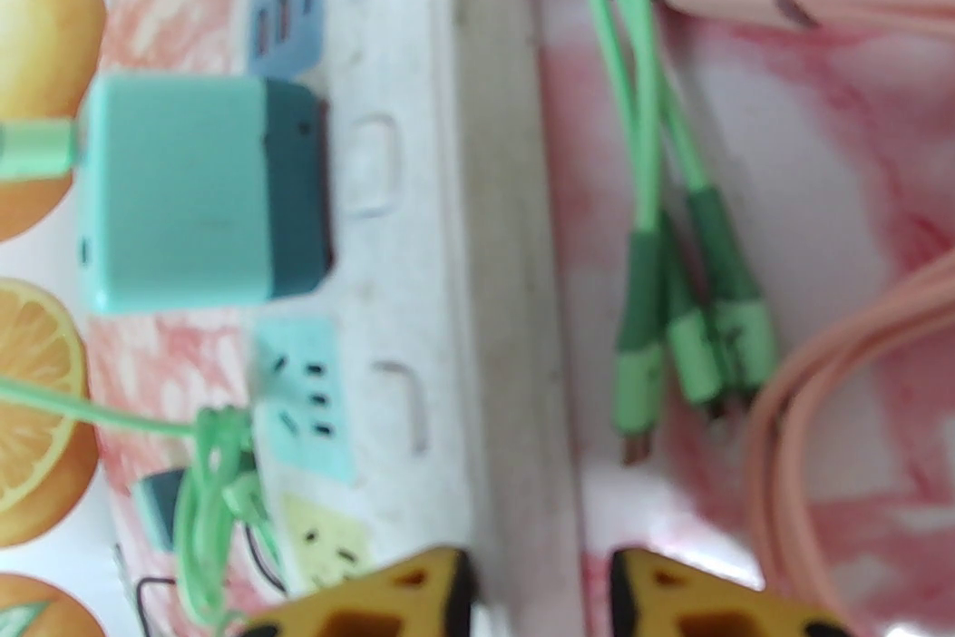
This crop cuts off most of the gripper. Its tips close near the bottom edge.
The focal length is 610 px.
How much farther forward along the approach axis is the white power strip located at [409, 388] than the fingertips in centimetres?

~2.1cm.

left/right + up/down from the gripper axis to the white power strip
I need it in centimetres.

2.4cm to the left, 2.5cm up.

